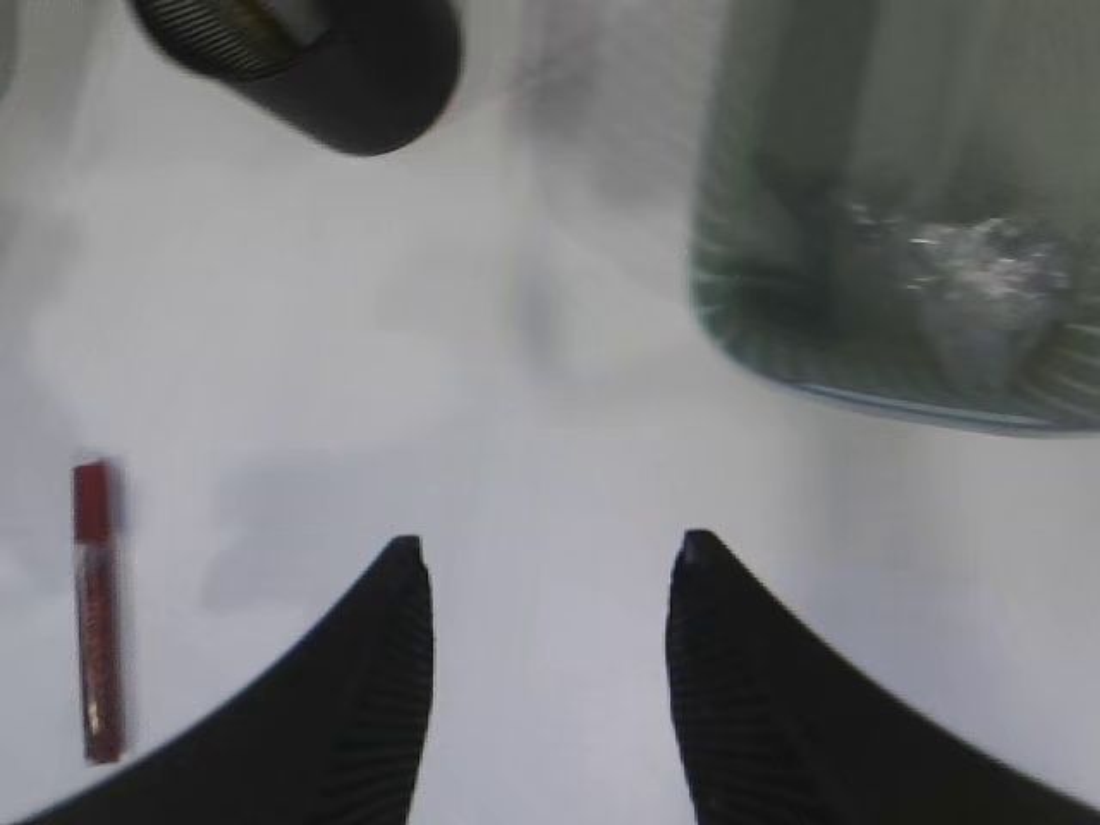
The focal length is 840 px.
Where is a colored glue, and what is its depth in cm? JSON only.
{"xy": [97, 609], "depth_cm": 37.0}
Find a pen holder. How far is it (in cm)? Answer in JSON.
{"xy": [346, 59], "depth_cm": 26.9}
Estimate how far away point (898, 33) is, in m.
0.313
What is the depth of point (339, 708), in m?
0.075
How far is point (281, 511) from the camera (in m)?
0.362
